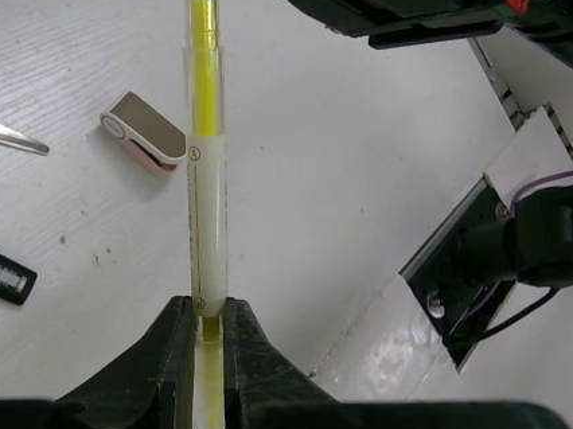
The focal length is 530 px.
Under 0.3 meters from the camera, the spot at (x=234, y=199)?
No.
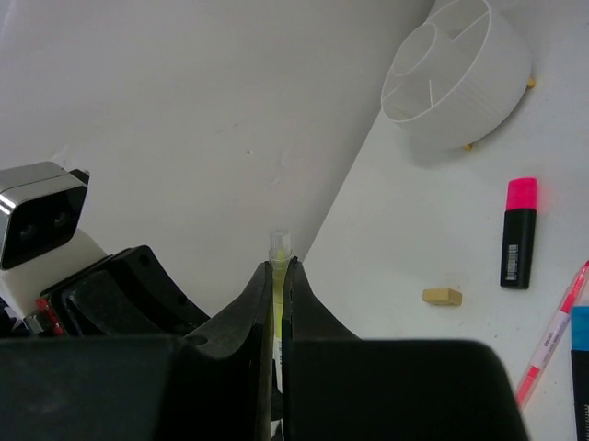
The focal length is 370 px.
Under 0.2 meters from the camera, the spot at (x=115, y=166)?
No.
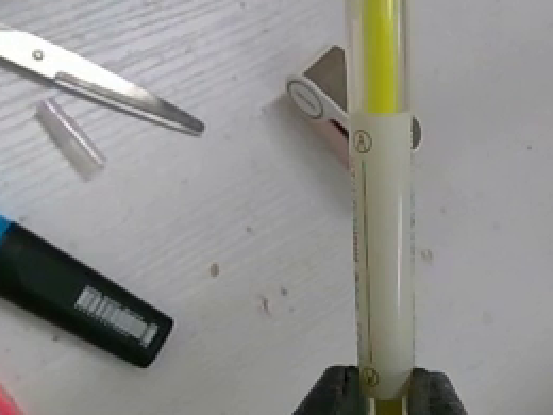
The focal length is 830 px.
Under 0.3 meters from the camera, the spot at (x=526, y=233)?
No.
